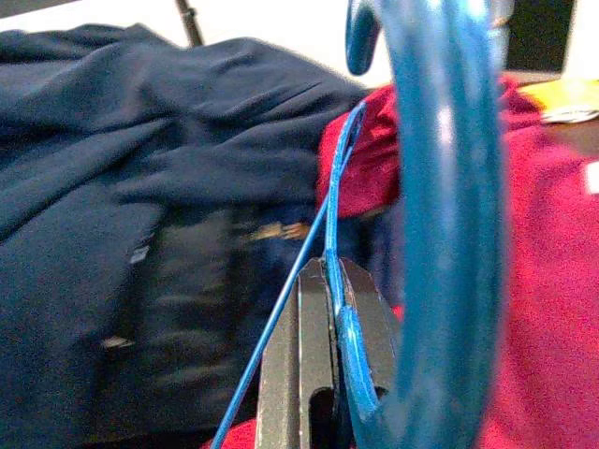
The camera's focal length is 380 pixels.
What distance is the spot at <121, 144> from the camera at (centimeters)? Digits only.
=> 21.7
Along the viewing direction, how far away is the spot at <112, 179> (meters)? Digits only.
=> 0.212
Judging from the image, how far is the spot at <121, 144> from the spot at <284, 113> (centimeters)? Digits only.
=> 9.8
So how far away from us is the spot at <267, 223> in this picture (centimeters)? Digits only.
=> 21.6
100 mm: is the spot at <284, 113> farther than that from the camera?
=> yes
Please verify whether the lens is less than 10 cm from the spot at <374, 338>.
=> yes
